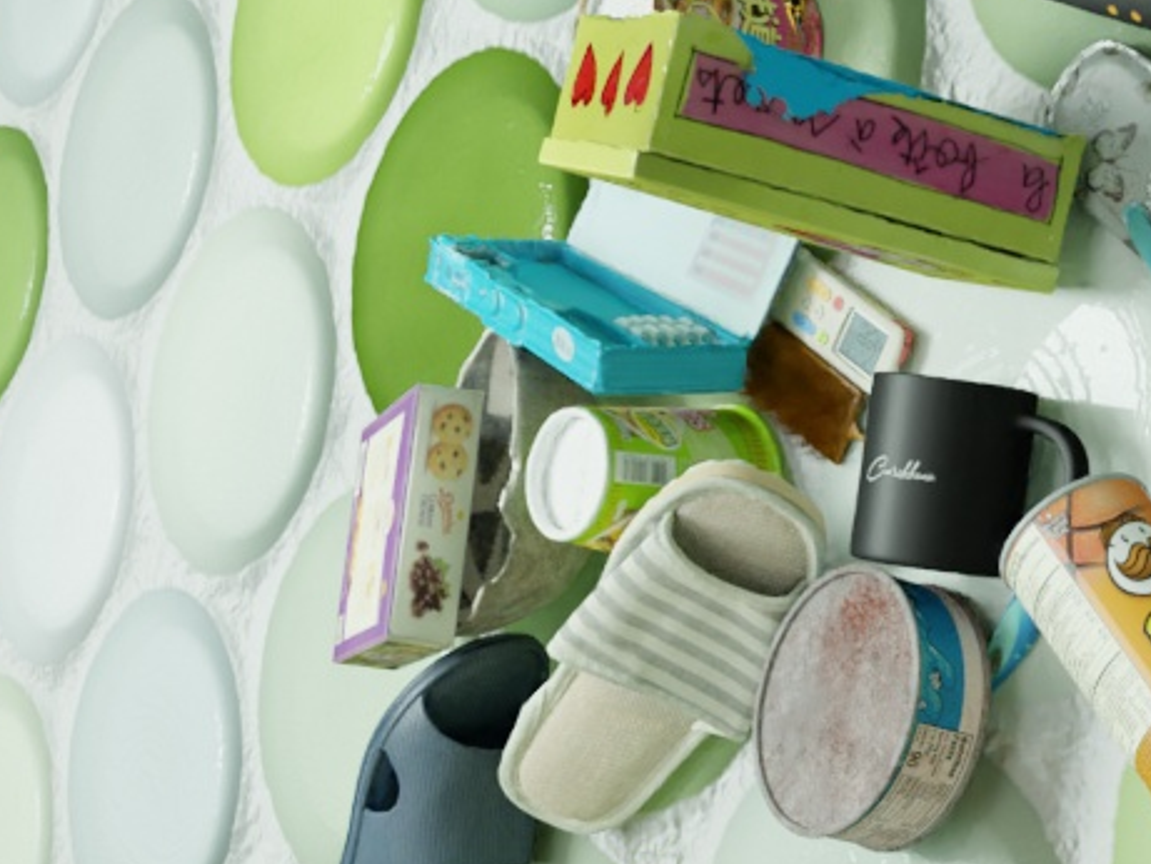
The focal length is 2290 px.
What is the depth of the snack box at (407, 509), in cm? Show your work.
Edge pixels: (429, 385), (391, 668)
Actual span ~ 16.2 cm
Span in pixels = sqrt((429 - 391)**2 + (668 - 385)**2) = 286 px
Distance = focal length * actual span / span in pixels = 2290 * 16.2 / 286 = 129.7 cm
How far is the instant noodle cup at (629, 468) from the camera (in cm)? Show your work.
Edge pixels: (524, 477), (785, 477)
Actual span ~ 13.8 cm
Span in pixels = 785 - 524 = 261 px
Distance = focal length * actual span / span in pixels = 2290 * 13.8 / 261 = 121.1 cm
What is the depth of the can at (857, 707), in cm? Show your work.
Edge pixels: (869, 565), (869, 851)
Actual span ~ 13.6 cm
Span in pixels = 851 - 565 = 286 px
Distance = focal length * actual span / span in pixels = 2290 * 13.6 / 286 = 108.9 cm
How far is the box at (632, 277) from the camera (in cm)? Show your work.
Edge pixels: (433, 238), (756, 336)
Actual span ~ 18.6 cm
Span in pixels = sqrt((756 - 433)**2 + (336 - 238)**2) = 338 px
Distance = focal length * actual span / span in pixels = 2290 * 18.6 / 338 = 126.0 cm
